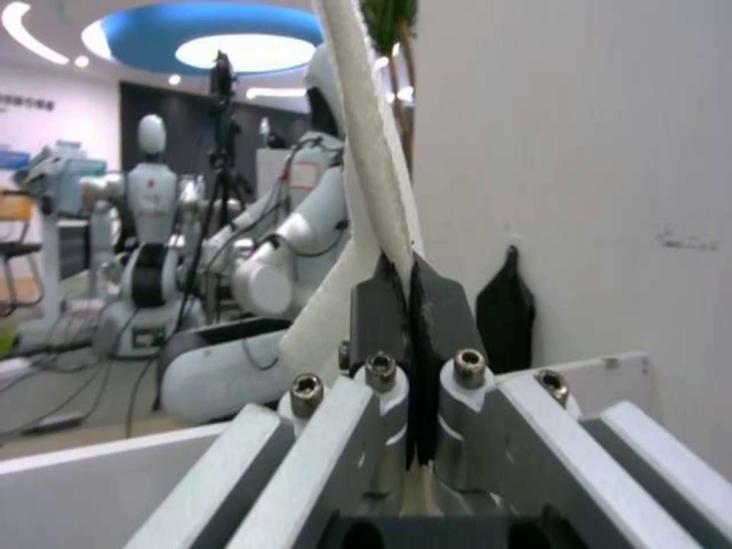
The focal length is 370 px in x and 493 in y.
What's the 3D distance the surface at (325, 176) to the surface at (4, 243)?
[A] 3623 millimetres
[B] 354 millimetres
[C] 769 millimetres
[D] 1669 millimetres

A

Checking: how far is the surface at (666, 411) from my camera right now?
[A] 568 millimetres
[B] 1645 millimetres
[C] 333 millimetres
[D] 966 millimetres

D

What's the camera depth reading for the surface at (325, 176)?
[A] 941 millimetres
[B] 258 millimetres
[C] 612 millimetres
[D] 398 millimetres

A

